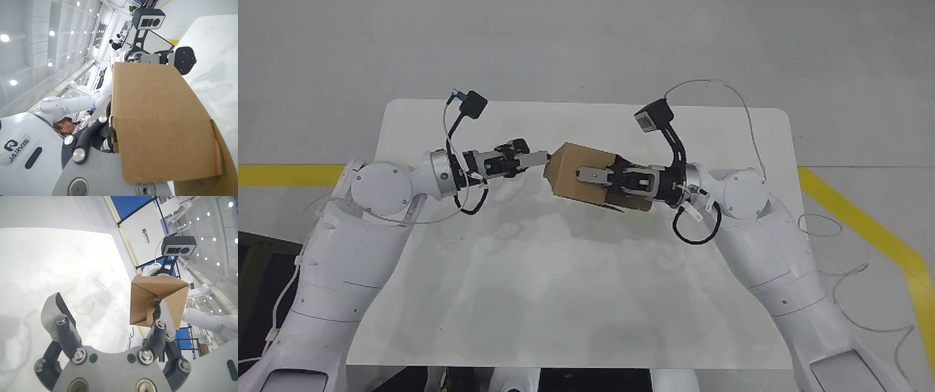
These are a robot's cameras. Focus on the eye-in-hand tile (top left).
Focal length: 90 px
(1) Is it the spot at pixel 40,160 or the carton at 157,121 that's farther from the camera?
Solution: spot at pixel 40,160
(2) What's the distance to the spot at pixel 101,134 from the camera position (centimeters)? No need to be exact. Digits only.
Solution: 8
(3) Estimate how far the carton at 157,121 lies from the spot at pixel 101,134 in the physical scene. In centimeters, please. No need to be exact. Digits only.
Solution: 5
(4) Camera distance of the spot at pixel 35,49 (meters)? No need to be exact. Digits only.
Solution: 3.54
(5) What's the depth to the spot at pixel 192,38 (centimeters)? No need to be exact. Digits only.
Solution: 36
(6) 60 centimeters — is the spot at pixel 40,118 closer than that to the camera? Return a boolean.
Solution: true
